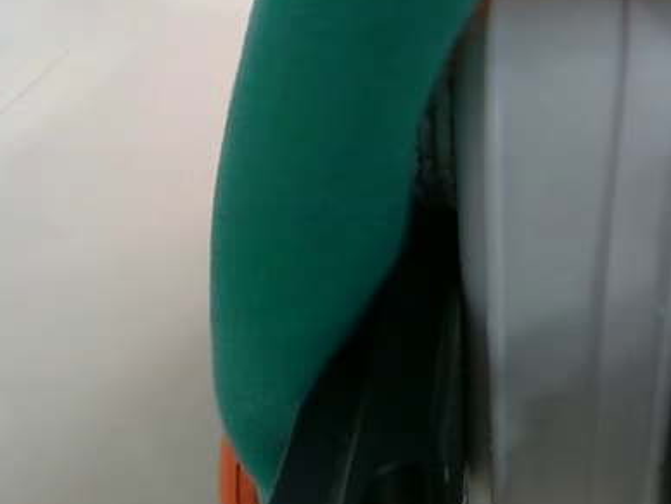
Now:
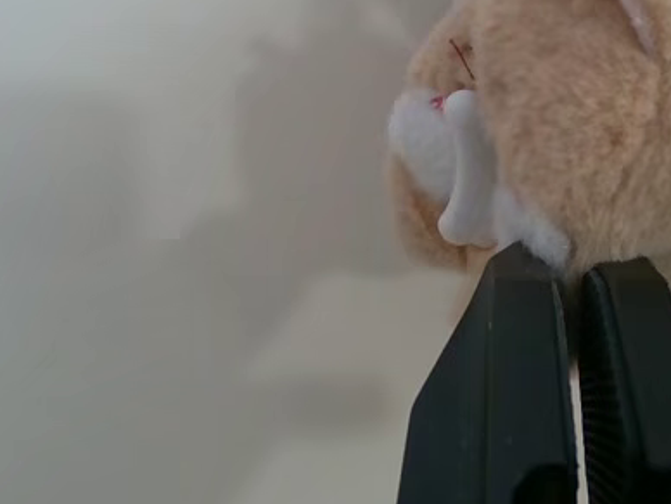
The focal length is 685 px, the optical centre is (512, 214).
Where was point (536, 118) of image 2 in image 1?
moved
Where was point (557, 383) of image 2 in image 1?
on the gripper
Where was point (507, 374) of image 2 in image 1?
on the gripper
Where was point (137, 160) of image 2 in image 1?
out of view
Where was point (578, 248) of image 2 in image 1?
moved
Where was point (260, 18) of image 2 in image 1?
out of view
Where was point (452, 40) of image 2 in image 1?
moved
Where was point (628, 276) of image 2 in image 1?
on the gripper
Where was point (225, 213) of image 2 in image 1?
out of view
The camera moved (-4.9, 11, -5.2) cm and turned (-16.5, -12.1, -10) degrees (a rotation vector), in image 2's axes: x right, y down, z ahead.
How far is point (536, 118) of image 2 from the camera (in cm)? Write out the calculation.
Same point in image 1: it moved, so can't triangulate
Depth ≈ 8.8 cm
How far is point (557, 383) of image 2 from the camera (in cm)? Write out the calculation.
Same point in image 1: it moves with the camera, so can't triangulate
Depth ≈ 6.5 cm
